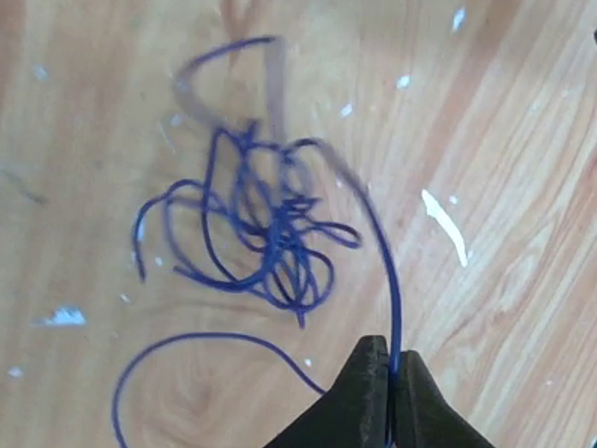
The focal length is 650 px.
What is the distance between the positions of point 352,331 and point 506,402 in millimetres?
76

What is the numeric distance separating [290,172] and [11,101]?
3.41 inches

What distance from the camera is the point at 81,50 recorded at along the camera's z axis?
210 mm

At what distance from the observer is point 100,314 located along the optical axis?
0.237m

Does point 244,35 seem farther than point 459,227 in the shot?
No

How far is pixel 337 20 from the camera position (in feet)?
0.691

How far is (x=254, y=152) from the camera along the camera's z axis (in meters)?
0.222

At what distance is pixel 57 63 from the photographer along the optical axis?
21.1cm

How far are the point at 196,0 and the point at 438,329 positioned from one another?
14.3cm

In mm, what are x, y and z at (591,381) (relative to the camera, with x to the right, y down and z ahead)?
(126, 67, 261)

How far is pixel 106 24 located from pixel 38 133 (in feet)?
0.130

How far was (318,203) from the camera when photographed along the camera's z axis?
22.9 cm

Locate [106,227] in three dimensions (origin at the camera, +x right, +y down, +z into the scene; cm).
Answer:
(-6.3, 0.2, 22.7)

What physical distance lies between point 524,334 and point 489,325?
0.64 inches

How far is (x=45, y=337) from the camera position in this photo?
238mm

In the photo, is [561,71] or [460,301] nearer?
[561,71]

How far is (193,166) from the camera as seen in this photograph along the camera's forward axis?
0.223 meters

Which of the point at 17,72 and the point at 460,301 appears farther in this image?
the point at 460,301

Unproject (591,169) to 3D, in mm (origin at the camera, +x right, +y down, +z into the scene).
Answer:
(109, -21, 231)

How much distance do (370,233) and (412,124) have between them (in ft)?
0.136

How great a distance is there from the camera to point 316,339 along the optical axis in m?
0.245
